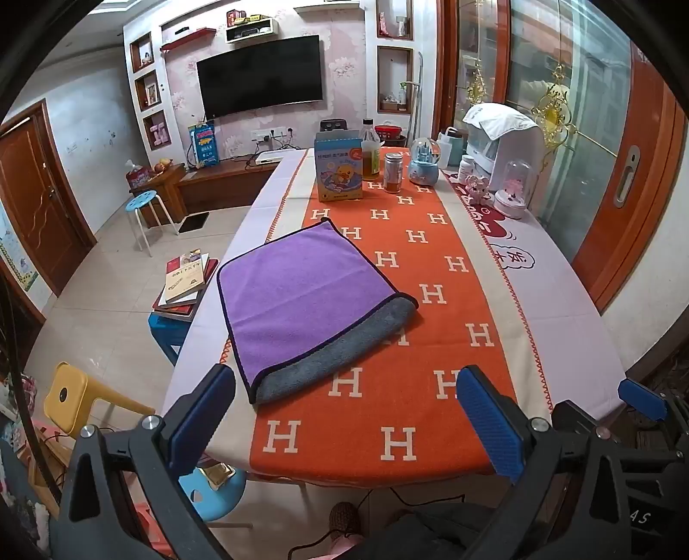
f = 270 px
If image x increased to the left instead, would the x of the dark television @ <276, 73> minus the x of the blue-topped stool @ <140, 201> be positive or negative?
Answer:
negative
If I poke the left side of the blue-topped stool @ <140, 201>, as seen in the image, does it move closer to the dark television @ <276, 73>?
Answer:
yes
